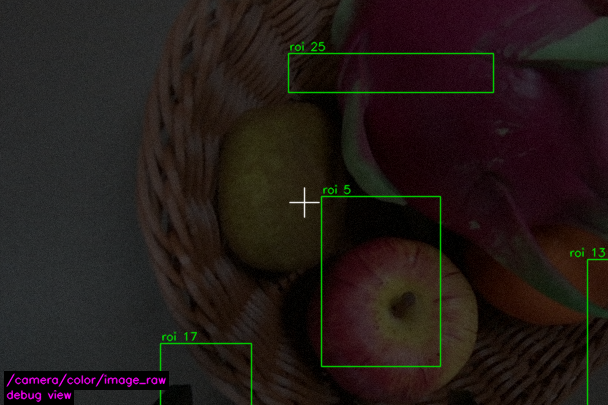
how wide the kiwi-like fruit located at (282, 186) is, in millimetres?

50

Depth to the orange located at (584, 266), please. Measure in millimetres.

189

